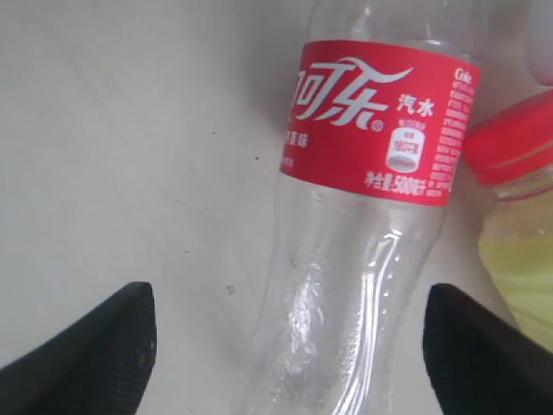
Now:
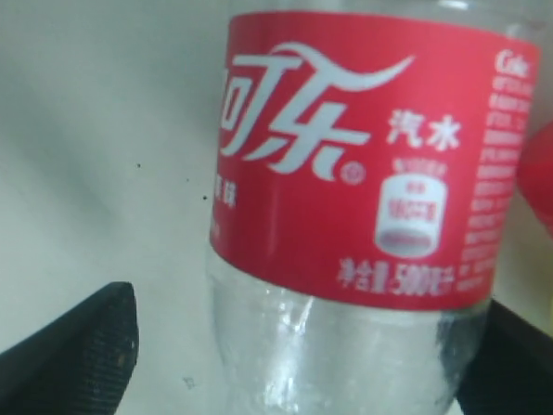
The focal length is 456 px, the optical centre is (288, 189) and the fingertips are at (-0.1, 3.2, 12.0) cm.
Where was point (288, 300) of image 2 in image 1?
[333, 197]
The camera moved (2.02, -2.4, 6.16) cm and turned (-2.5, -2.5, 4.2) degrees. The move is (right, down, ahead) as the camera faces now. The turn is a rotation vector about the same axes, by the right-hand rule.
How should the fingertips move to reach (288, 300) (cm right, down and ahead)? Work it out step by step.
In image 1: (333, 197)
Lens distortion: small
Corrected for the turn = (333, 197) rotated by (2.5, 2.5, -4.2) degrees = (353, 173)
Parallax in y = 173 − 300 = -127 px
Pixels from centre = 173 − 189 = -16 px
Depth = (focal length × move down − pixels from centre × move ahead) ÷ parallax = (456 × (-2.4) − (-16) × 6.16) ÷ (-127) = (-1094.4 − (-98.56)) ÷ (-127) = -995.84 ÷ (-127) = 7.8 cm
Right of the camera = (x − centre x) × depth ÷ focal length = (288 − 288) × 7.8 ÷ 456 = 0.0 cm
Down from the camera = (y − centre y) × depth ÷ focal length = (300 − 189) × 7.8 ÷ 456 = 1.9 cm
From the fingertips = (right, down, depth) − fingertips = (0.0, 1.9, 7.8) − (-0.1, 3.2, 12.0) = (0.1, -1.3, -4.2) cm
Would closing now pinch that exact spot? no
